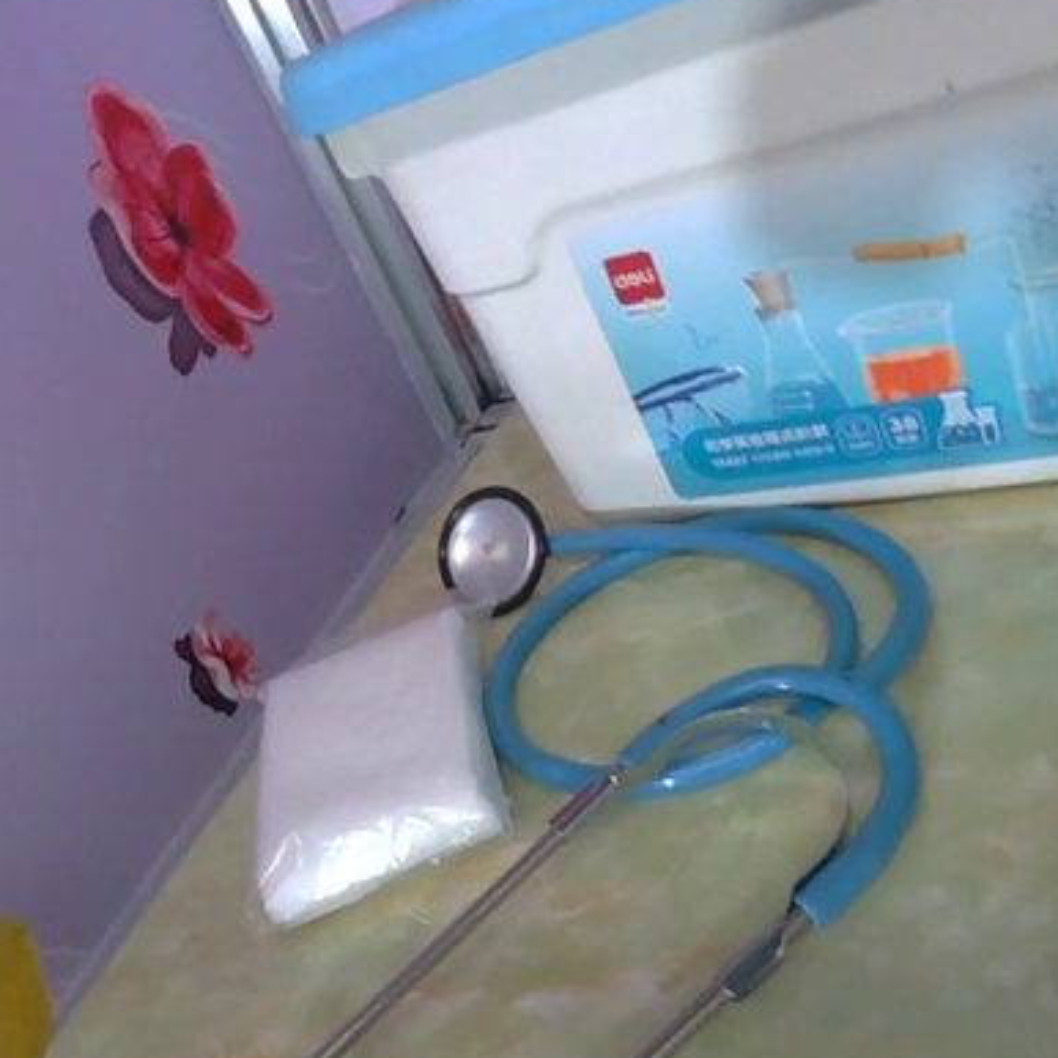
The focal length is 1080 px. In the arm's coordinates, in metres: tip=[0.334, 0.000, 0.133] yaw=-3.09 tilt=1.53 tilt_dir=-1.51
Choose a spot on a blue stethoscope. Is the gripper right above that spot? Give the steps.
Blue stethoscope: at (719, 735)
Going straight down, the gripper lands: below the image
Error right in the image: about -0.004 m
Error up in the image: about 0.148 m
Image right, in the arm's axes = (cos(yaw), sin(yaw)) = (cos(-3.09), sin(-3.09)) = (-0.999, -0.052)
Image up, in the arm's axes = (-sin(yaw), cos(yaw)) = (0.052, -0.999)
Move = error right * image right + error up * image up = -0.004 * (-0.999, -0.052) + 0.148 * (0.052, -0.999) = (0.012, -0.148) m
Goal = tip + move = (0.334, 0.000) + (0.012, -0.148) = (0.346, -0.148) m
Length of the move = sqrt(0.012^2 + (-0.148)^2) = 0.148 m
Lined up (within 0.02 m)? 0.148 >= 0.02, so no
